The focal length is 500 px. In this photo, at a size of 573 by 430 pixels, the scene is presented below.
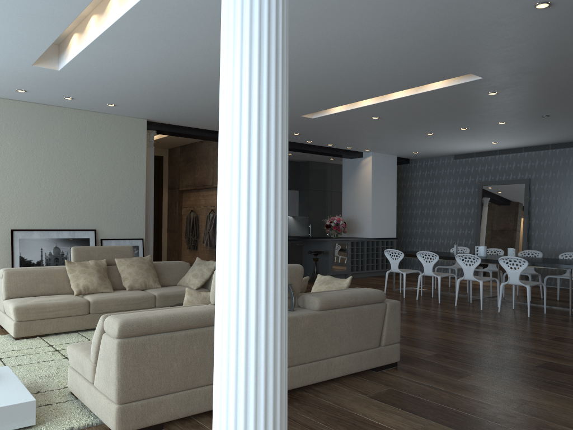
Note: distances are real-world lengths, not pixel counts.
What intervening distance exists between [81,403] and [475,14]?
421 centimetres

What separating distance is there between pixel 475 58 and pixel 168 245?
8381mm

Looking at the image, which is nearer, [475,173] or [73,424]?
[73,424]

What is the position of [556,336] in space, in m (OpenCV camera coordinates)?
(3.10, 1.40, 5.70)

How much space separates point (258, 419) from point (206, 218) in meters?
9.33

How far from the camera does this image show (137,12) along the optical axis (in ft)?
13.5

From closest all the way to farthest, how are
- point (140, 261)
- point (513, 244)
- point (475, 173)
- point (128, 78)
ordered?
1. point (128, 78)
2. point (140, 261)
3. point (513, 244)
4. point (475, 173)

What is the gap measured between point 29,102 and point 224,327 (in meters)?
7.34

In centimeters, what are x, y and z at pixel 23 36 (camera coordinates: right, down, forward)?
(-247, -168, 467)

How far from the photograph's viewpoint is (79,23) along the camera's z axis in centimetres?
509

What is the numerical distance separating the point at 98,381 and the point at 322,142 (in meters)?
8.16

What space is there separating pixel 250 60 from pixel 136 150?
7.56 m

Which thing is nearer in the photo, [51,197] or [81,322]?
[81,322]

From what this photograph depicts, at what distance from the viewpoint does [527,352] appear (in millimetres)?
4980

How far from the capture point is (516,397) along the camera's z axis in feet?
12.0

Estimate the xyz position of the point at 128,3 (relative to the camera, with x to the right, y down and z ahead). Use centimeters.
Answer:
(-129, -173, 405)

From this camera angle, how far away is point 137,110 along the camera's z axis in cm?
769

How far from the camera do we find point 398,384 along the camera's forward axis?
393cm

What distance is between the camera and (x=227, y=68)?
1.15 metres

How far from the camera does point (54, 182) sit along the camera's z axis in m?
7.45

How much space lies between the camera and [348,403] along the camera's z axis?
3.50 metres

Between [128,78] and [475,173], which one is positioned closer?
[128,78]

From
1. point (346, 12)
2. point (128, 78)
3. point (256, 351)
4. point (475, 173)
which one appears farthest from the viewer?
point (475, 173)
